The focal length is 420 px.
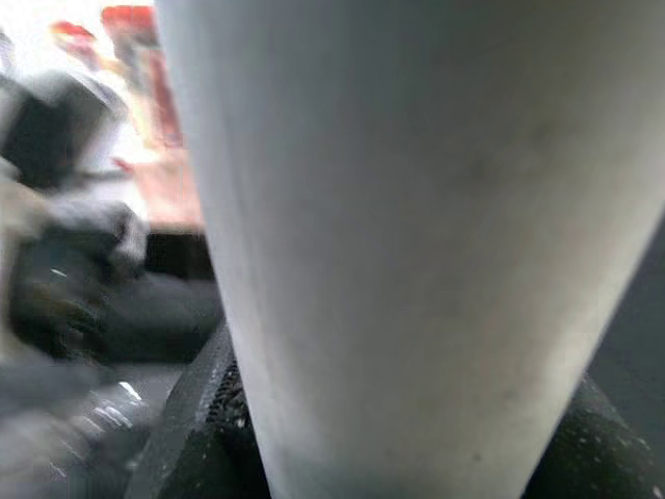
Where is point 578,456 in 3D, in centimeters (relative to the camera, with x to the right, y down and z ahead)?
(3.6, 3.1, 6.2)

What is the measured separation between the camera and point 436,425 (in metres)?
0.060

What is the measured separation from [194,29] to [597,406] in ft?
0.256

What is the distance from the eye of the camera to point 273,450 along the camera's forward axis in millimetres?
62

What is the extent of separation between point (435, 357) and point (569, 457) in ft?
0.098

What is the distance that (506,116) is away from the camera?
0.043 meters

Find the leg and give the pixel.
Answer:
[415,209]

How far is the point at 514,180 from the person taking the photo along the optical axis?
4.6 cm

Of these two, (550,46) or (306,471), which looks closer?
(550,46)

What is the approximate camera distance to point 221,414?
6.3 centimetres

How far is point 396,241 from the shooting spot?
0.048 meters

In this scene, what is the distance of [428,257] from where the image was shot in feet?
0.159

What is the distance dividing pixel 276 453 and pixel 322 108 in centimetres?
4.9

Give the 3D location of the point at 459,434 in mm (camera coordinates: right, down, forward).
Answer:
(18, 27, 61)

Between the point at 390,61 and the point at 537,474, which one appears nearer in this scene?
the point at 390,61

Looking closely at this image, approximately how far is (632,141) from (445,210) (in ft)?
0.069

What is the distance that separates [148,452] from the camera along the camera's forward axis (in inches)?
2.36
